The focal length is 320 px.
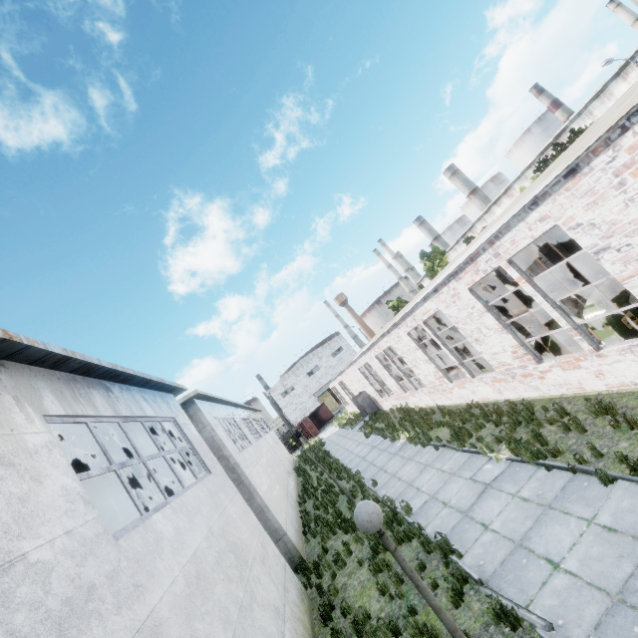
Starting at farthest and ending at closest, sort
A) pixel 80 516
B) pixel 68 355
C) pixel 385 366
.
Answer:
pixel 385 366
pixel 68 355
pixel 80 516

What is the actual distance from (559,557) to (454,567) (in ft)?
6.37

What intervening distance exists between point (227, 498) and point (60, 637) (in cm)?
685

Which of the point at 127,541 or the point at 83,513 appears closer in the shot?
the point at 83,513

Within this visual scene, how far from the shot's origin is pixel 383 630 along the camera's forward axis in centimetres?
632

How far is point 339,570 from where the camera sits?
10.2 meters

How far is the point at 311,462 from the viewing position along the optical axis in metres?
29.8

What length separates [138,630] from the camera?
12.0 ft

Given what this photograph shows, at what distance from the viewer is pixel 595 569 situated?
193 inches

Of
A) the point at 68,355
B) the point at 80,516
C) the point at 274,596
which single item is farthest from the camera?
the point at 274,596

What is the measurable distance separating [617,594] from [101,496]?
12.6m

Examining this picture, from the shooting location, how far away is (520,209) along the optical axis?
23.7ft

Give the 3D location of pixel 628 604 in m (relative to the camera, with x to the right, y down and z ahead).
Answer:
(4.12, 3.80, 4.24)

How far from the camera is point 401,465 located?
46.8 ft

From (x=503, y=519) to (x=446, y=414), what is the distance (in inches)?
345

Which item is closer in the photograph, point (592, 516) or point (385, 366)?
point (592, 516)

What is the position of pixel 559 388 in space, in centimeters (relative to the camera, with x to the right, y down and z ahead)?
(738, 212, 978)

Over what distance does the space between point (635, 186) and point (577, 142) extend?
4.99 metres

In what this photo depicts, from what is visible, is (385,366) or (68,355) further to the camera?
(385,366)

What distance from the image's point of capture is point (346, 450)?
25.2 m

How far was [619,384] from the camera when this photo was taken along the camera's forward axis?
8055mm

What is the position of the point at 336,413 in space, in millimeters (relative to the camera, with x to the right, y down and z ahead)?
(3071, 16584, 56156)

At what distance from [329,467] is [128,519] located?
15.3 metres
